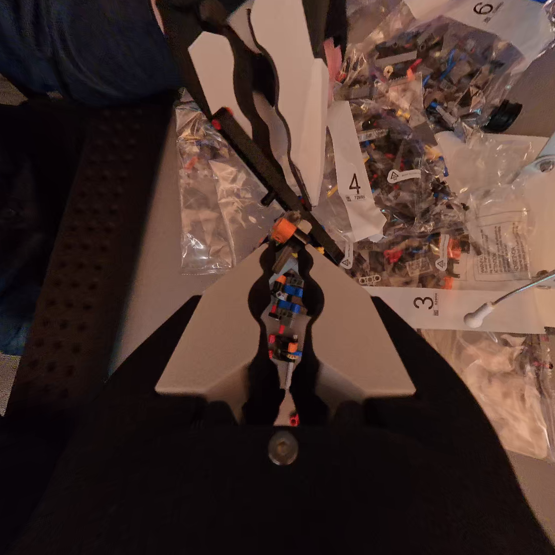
Is the gap between the camera and the spot at pixel (551, 77) smaller than 20 centimeters? Return JSON.
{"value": false}
what's the real distance the spot at pixel (313, 346) to the orange connector @ (282, 229)
(in cm) Return JSON.
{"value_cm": 6.5}
Not the pixel distance, the real one: how far is the long black beam @ (262, 167) from the spot at pixel (551, 77)? (in cm) Return JSON.
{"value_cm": 45.1}
How far away does the orange connector @ (282, 229) sit from the point where this was shot? (in cm) Return JSON.
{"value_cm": 12.3}
Which object, the spot at pixel (197, 306) or the long black beam @ (262, 167), has more distance to the camera? Return JSON.
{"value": "long black beam @ (262, 167)"}
What depth does the camera see the spot at pixel (286, 249) at? (in cm) Return JSON.
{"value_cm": 12.6}
So how far is the spot at pixel (286, 249) from the spot at pixel (197, 306)? (in cm) Return JSON.
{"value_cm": 5.4}
